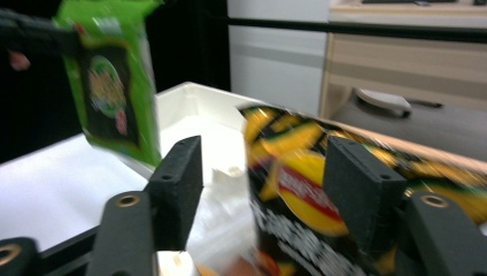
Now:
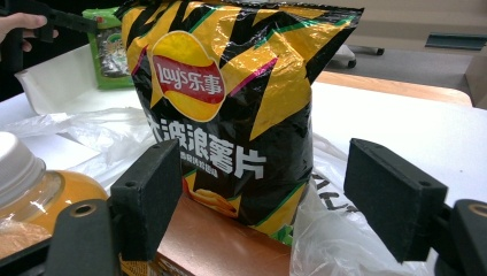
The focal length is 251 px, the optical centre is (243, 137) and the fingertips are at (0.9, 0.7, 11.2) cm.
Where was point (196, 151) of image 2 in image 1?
[303, 251]
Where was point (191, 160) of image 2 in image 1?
[293, 256]
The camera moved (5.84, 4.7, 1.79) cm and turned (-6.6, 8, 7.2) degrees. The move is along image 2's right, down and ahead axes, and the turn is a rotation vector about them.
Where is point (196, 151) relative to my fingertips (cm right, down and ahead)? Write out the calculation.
In image 1: (303, 251)
Lens distortion: small
Corrected for the turn = (303, 251) rotated by (6.6, -8, -7.2) degrees = (276, 210)
Shift in x = 276 − 196 = 80 px
Pixels from centre = 276 − 243 = 33 px
Depth = (focal length × move right − pixels from centre × move ahead) ÷ shift = (251 × 5.84 − 33 × 1.79) ÷ 80 = (1465.84 − 59.07) ÷ 80 = 1406.77 ÷ 80 = 17.6 cm
Right of the camera = (x − centre x) × depth ÷ focal length = (196 − 243) × 17.6 ÷ 251 = -3.3 cm
Down from the camera = (y − centre y) × depth ÷ focal length = (151 − 137) × 17.6 ÷ 251 = 1.0 cm
Offset = (right, down, depth) − fingertips = (-3.3, 1.0, 17.6) − (0.9, 0.7, 11.2) = (-4.2, 0.3, 6.4) cm
Would closing now pinch that exact spot? no
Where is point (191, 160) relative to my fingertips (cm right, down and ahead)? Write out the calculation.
In image 1: (293, 256)
Lens distortion: small
Corrected for the turn = (293, 256) rotated by (6.6, -8, -7.2) degrees = (268, 216)
Shift in x = 268 − 191 = 77 px
Pixels from centre = 268 − 243 = 25 px
Depth = (focal length × move right − pixels from centre × move ahead) ÷ shift = (251 × 5.84 − 25 × 1.79) ÷ 77 = (1465.84 − 44.75) ÷ 77 = 1421.09 ÷ 77 = 18.5 cm
Right of the camera = (x − centre x) × depth ÷ focal length = (191 − 243) × 18.5 ÷ 251 = -3.8 cm
Down from the camera = (y − centre y) × depth ÷ focal length = (160 − 137) × 18.5 ÷ 251 = 1.7 cm
Offset = (right, down, depth) − fingertips = (-3.8, 1.7, 18.5) − (0.9, 0.7, 11.2) = (-4.7, 1.0, 7.3) cm
Would closing now pinch that exact spot? no
